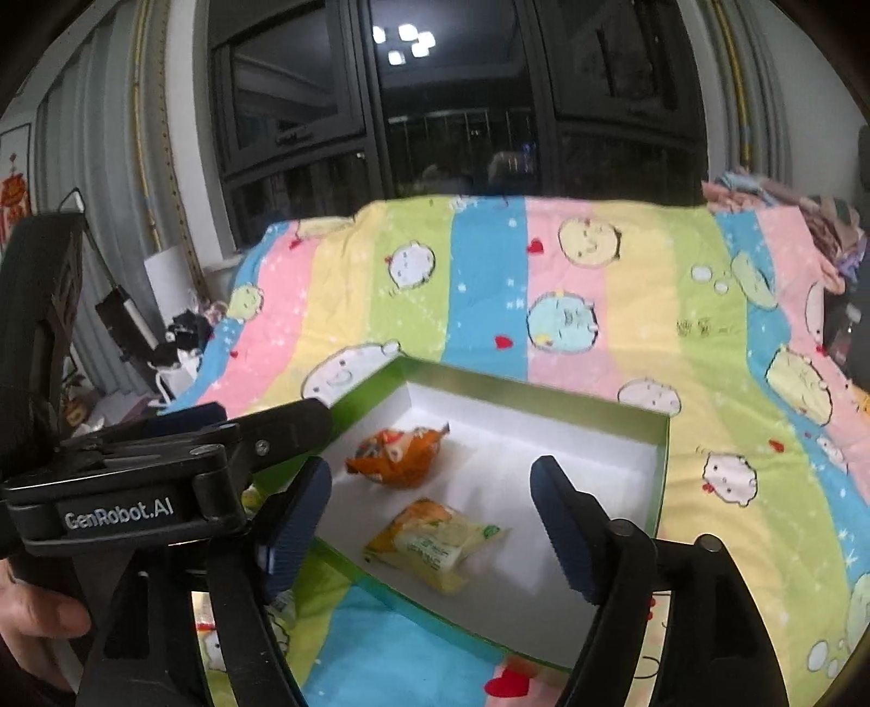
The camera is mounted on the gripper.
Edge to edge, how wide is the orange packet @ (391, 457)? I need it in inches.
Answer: 1.9 in
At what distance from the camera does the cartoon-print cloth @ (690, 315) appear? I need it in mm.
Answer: 378 mm
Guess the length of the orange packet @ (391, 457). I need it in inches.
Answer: 2.9 in
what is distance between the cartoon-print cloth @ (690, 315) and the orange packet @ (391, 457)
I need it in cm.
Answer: 45.2 cm
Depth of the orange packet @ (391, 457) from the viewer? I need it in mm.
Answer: 259 mm
